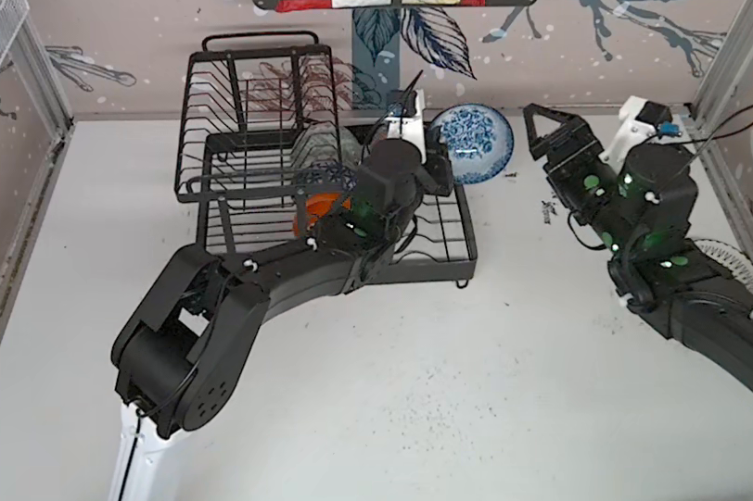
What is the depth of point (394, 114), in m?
0.794
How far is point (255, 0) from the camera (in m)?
0.951
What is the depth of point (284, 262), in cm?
62.1
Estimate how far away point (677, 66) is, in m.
1.228
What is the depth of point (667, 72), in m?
1.240
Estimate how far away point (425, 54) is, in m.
1.213
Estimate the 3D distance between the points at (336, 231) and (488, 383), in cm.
35.6
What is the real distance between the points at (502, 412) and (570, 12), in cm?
66.4
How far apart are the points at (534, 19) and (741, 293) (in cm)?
68.4
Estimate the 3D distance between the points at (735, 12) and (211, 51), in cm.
86.9
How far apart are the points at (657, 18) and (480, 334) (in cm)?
63.3
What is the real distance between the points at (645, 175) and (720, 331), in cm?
14.8
